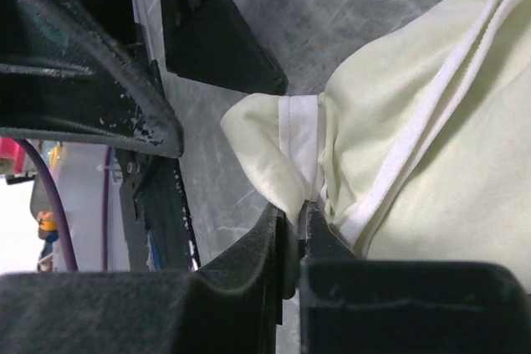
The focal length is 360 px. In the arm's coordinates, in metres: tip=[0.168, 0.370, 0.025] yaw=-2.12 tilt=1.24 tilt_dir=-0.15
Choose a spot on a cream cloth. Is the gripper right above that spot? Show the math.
Cream cloth: at (518, 186)
Spot straight below the gripper: (304, 209)
Gap right in the picture ~ 0.082 m
Gap up in the picture ~ 0.002 m
Picture right, in the arm's axes = (cos(yaw), sin(yaw)) = (cos(-2.12), sin(-2.12)) = (-0.522, -0.853)
Picture up, in the arm's axes = (-sin(yaw), cos(yaw)) = (0.853, -0.522)
Move = gap right * picture right + gap up * picture up = 0.082 * (-0.522, -0.853) + 0.002 * (0.853, -0.522) = (-0.041, -0.071) m
Goal = tip + move = (0.168, 0.370) + (-0.041, -0.071) = (0.127, 0.299) m
Length of the move = sqrt((-0.041)**2 + (-0.071)**2) = 0.082 m
Lined up (within 0.02 m)? 0.082 >= 0.02, so no
